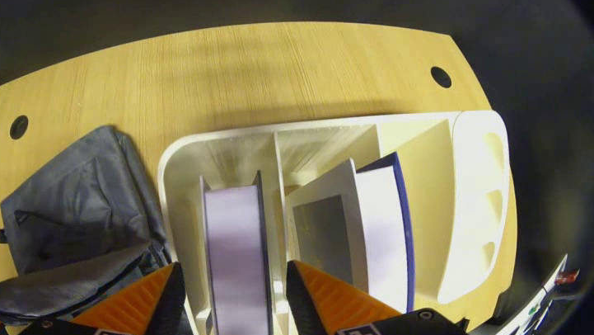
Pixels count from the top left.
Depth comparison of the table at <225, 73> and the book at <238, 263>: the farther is the table.
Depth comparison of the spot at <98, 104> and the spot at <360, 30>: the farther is the spot at <360, 30>.
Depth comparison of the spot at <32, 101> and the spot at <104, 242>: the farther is the spot at <32, 101>.
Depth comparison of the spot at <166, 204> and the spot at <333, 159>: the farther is the spot at <333, 159>.
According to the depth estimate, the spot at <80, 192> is 11.4 in from the camera.
